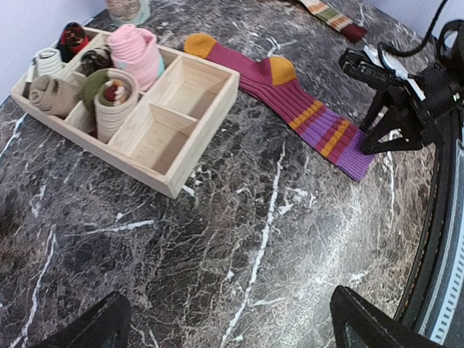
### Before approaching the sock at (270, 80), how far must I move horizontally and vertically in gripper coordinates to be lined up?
right 5.8 cm and up 7.5 cm

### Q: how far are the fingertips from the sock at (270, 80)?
30.8 cm

